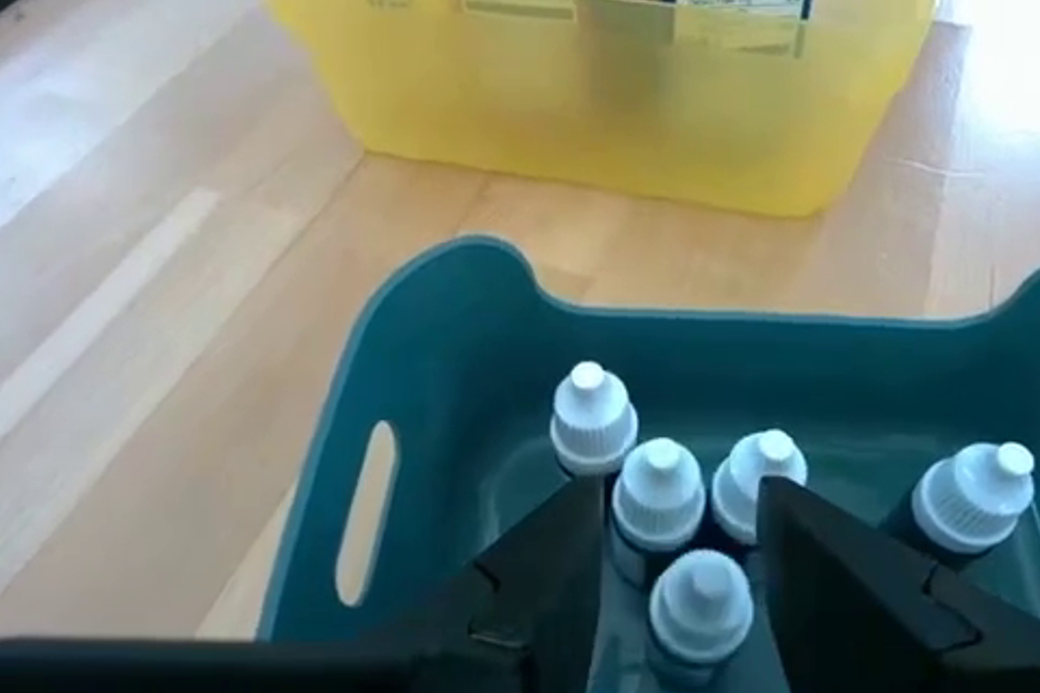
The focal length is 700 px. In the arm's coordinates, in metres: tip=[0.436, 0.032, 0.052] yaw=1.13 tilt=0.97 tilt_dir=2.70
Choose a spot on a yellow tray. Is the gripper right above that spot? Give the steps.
Yellow tray: pixel (638, 96)
Where the gripper would land: (670, 549)
Error right in the picture ≈ -0.004 m
Error up in the picture ≈ 0.134 m
Picture right, in the arm's axes = (cos(yaw), sin(yaw)) = (cos(1.13), sin(1.13)) = (0.427, 0.904)
Picture up, in the arm's axes = (-sin(yaw), cos(yaw)) = (-0.904, 0.427)
Move = error right · picture right + error up · picture up = -0.004 · (0.427, 0.904) + 0.134 · (-0.904, 0.427) = (-0.123, 0.054) m
Target = tip + move = (0.436, 0.032) + (-0.123, 0.054) = (0.313, 0.086) m
Length of the move = √((-0.123)² + 0.054²) = 0.134 m
Lined up (within 0.02 m)? 0.134 ≥ 0.02, so no
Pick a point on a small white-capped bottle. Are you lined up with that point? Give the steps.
Small white-capped bottle: pixel (594, 427)
Where the gripper would land: (670, 549)
Error right in the picture ≈ -0.013 m
Error up in the picture ≈ 0.020 m
Picture right, in the arm's axes = (cos(yaw), sin(yaw)) = (cos(1.13), sin(1.13)) = (0.427, 0.904)
Picture up, in the arm's axes = (-sin(yaw), cos(yaw)) = (-0.904, 0.427)
Move = error right · picture right + error up · picture up = -0.013 · (0.427, 0.904) + 0.020 · (-0.904, 0.427) = (-0.024, -0.003) m
Target = tip + move = (0.436, 0.032) + (-0.024, -0.003) = (0.412, 0.029) m
Length of the move = √((-0.024)² + (-0.003)²) = 0.024 m
Lined up (within 0.02 m)? 0.024 ≥ 0.02, so no
